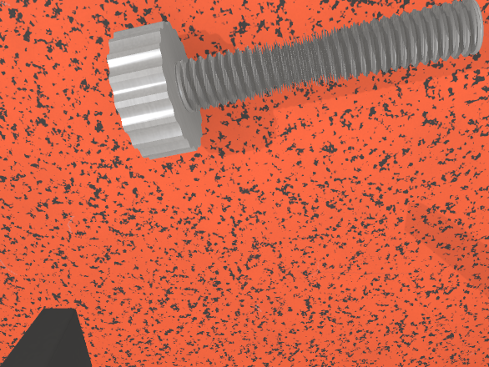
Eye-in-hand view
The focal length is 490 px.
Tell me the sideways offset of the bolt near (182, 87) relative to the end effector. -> Left by 4.3 centimetres
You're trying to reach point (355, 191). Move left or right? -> Right
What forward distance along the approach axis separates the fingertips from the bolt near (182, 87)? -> 10.6 centimetres
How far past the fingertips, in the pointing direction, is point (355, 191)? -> 14.0 centimetres
